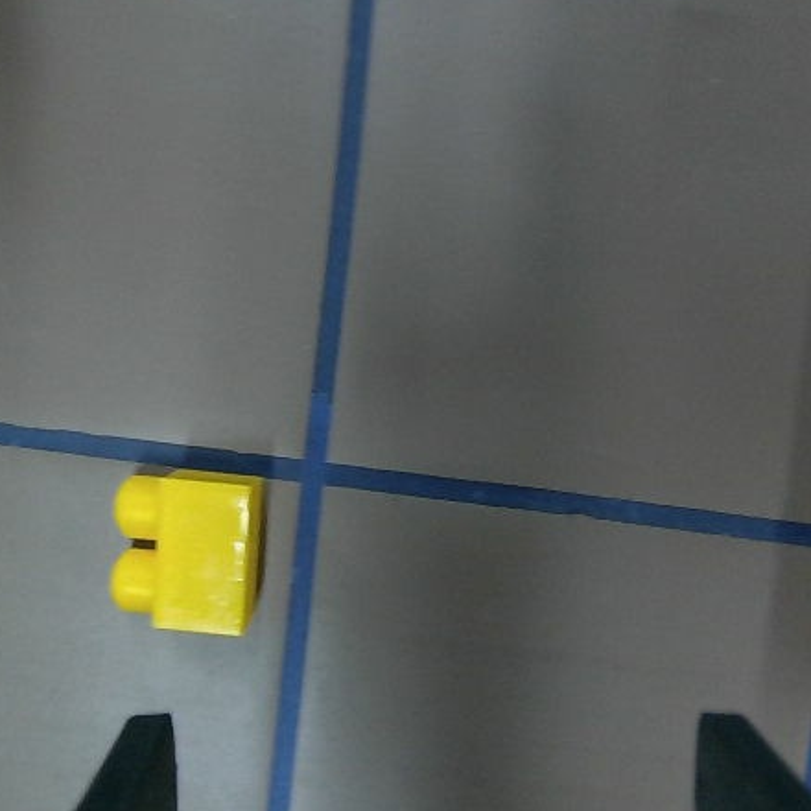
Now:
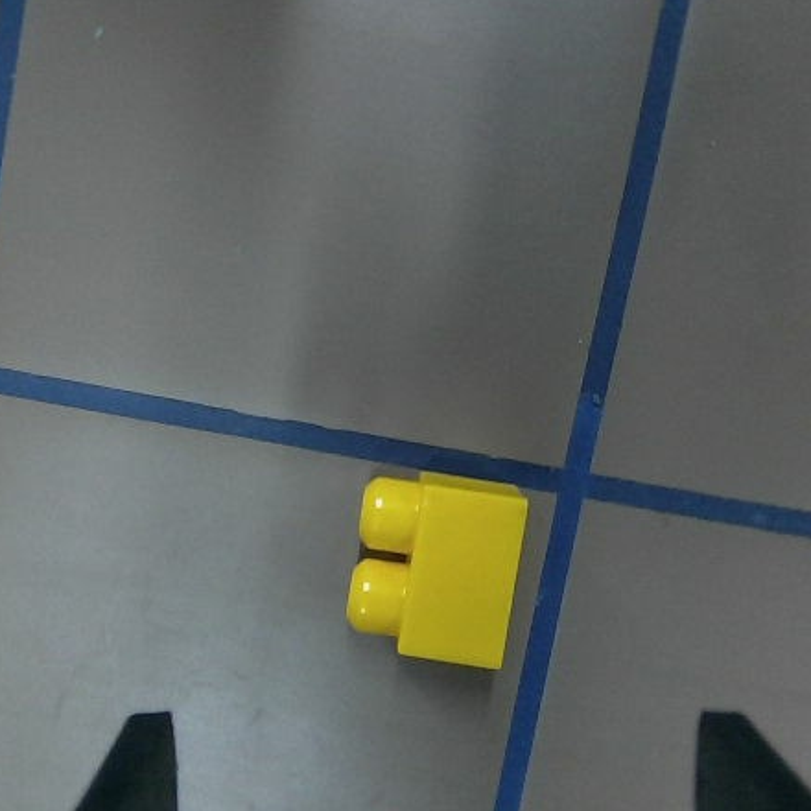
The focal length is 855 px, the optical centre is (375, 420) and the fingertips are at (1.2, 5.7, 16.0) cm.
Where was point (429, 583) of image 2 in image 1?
[175, 566]
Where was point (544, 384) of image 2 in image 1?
[279, 387]
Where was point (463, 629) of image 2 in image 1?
[207, 604]
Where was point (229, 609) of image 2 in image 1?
[20, 599]
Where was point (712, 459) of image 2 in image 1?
[432, 445]
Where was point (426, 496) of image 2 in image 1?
[164, 491]
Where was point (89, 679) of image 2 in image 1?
out of view
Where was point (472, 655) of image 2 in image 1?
[220, 625]
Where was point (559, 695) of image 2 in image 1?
[317, 660]
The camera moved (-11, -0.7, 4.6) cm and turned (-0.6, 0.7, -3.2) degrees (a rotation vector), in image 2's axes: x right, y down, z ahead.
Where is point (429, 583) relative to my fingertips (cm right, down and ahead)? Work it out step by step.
In image 1: (175, 566)
Lens distortion: small
Corrected for the turn = (175, 566) rotated by (0.6, -0.7, 3.2) degrees = (157, 546)
Parallax in x = 157 - 429 = -272 px
Pixels from centre = 157 - 375 = -218 px
Depth = (focal length × move right - pixels from centre × move ahead) / parallax = (855 × (-11) - (-218) × 4.6) / (-272) = (-9405 - (-1002.8)) / (-272) = -8402.2 / (-272) = 30.9 cm
Right of the camera = (x - centre x) × depth / focal length = (429 - 375) × 30.9 / 855 = 2.0 cm
Down from the camera = (y - centre y) × depth / focal length = (583 - 420) × 30.9 / 855 = 5.9 cm
From the fingertips = (right, down, depth) - fingertips = (2.0, 5.9, 30.9) - (1.2, 5.7, 16.0) = (0.8, 0.2, 14.9) cm
Between the fingers? no
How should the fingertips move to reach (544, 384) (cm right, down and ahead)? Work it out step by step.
In image 1: (279, 387)
Lens distortion: small
Corrected for the turn = (279, 387) rotated by (0.6, -0.7, 3.2) degrees = (271, 372)
Parallax in x = 271 - 544 = -273 px
Pixels from centre = 271 - 375 = -104 px
Depth = (focal length × move right - pixels from centre × move ahead) / parallax = (855 × (-11) - (-104) × 4.6) / (-273) = (-9405 - (-478.4)) / (-273) = -8926.6 / (-273) = 32.7 cm
Right of the camera = (x - centre x) × depth / focal length = (544 - 375) × 32.7 / 855 = 6.5 cm
Down from the camera = (y - centre y) × depth / focal length = (384 - 420) × 32.7 / 855 = -1.4 cm
From the fingertips = (right, down, depth) - fingertips = (6.5, -1.4, 32.7) - (1.2, 5.7, 16.0) = (5.3, -7.1, 16.7) cm
Between the fingers? no
